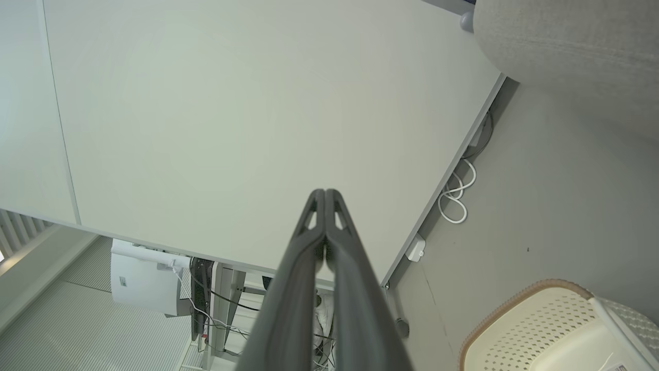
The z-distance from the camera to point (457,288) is 29 inches.
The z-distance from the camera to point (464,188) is 32 inches.
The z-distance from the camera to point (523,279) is 21 inches.
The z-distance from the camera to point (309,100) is 27 inches.
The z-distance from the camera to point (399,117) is 28 inches.
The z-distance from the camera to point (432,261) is 35 inches.
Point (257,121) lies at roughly 28 inches from the camera.
